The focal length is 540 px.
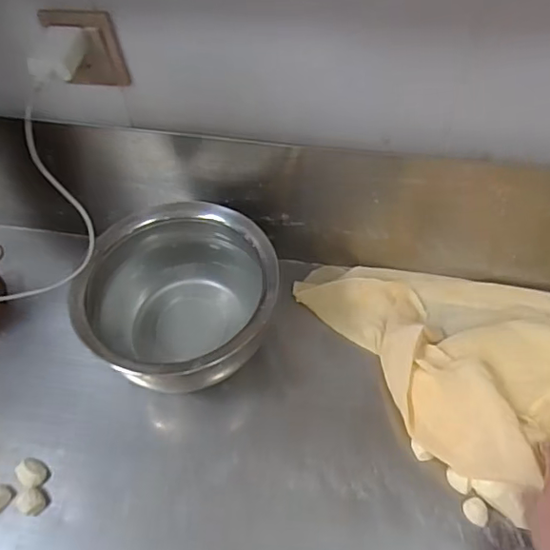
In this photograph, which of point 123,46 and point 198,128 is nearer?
point 123,46

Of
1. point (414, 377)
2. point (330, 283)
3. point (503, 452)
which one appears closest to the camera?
point (503, 452)

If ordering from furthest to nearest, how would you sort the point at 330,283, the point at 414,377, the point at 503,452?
the point at 330,283
the point at 414,377
the point at 503,452

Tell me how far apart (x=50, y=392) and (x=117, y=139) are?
0.385 metres

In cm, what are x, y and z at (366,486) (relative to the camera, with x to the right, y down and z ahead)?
(11.3, 26.1, 66.4)

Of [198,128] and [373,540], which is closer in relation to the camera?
[373,540]

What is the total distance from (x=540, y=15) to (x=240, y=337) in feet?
1.681

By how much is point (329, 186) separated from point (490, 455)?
0.401 meters

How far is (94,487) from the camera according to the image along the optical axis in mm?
676

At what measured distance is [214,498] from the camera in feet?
2.170

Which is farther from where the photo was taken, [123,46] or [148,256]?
[148,256]

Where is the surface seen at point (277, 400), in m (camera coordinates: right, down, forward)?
(0.003, 0.171, 0.735)

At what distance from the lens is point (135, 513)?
0.658 meters

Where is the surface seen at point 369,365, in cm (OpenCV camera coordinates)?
(13.1, 12.6, 74.8)

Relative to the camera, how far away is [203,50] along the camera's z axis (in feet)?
2.278

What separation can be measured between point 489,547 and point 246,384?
35.1cm

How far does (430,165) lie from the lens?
69.8cm

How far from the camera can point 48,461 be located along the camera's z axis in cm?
69.6

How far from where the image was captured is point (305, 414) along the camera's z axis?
72.0 cm

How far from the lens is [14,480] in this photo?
68.4 cm

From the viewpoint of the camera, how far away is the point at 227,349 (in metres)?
0.627

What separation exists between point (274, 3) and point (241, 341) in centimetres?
42.9

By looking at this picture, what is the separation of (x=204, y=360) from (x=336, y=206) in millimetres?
304
